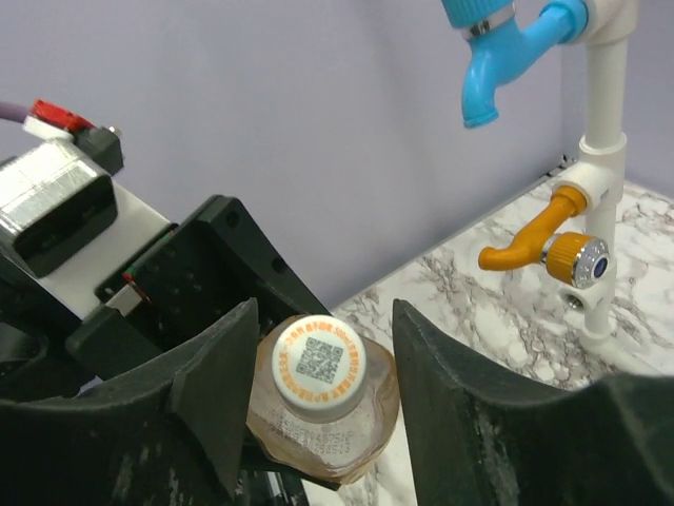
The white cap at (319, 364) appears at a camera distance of 4.8 in.
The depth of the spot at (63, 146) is 5.9 in.
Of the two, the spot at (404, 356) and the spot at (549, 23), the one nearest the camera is the spot at (404, 356).
